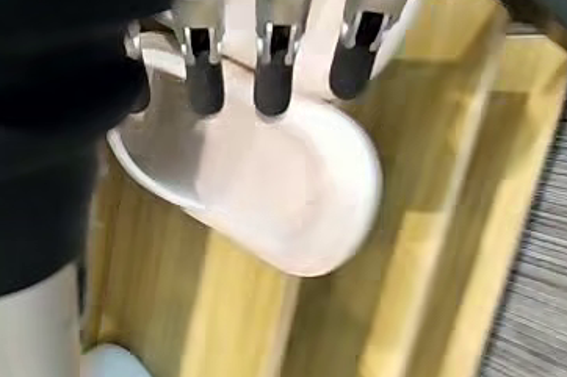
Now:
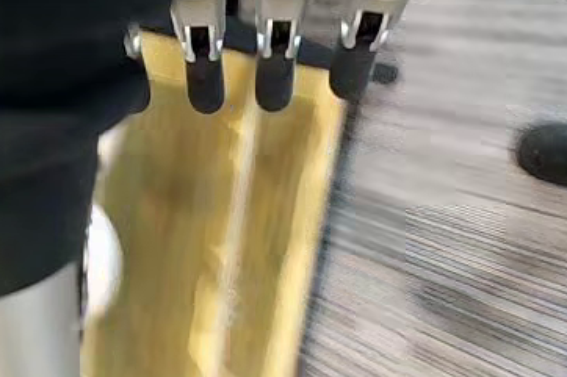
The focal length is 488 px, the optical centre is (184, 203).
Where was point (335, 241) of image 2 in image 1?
[528, 270]
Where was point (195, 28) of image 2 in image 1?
on the gripper
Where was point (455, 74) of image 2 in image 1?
out of view
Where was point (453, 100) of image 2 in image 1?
out of view
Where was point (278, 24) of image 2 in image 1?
on the gripper
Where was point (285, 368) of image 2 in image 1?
out of view
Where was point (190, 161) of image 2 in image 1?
[385, 133]
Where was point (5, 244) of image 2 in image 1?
on the gripper
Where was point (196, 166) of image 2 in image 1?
[394, 139]
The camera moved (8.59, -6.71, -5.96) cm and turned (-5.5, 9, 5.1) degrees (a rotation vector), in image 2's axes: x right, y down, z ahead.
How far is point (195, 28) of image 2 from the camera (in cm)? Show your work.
In image 1: it moves with the camera, so can't triangulate
Estimated depth ≈ 14.0 cm
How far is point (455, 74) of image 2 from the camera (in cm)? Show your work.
In image 1: out of view, so can't triangulate
Estimated depth ≈ 56.4 cm
